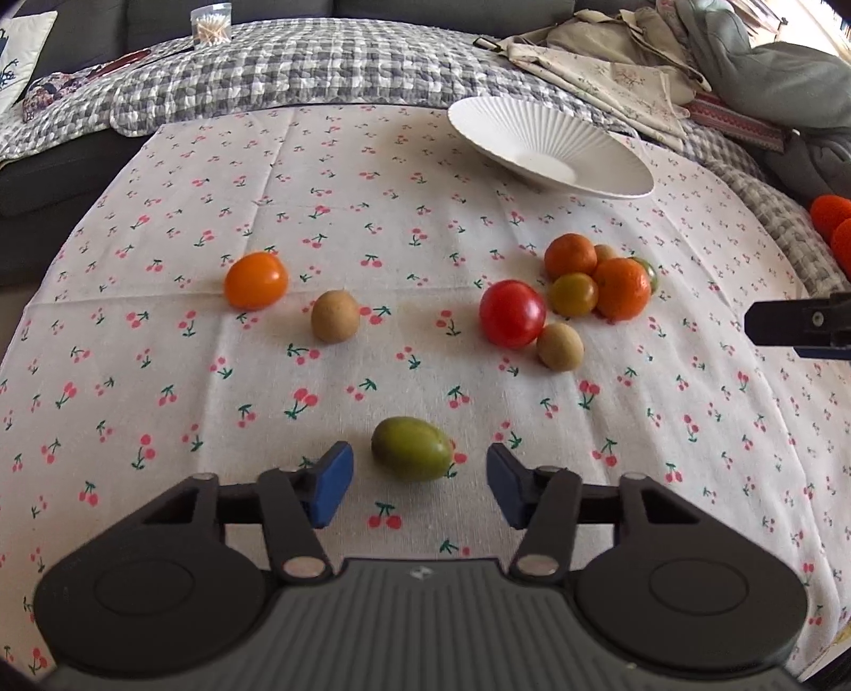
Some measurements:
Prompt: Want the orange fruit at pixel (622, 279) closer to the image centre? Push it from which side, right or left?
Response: right

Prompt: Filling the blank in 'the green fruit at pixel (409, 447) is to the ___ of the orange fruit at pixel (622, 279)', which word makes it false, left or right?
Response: right

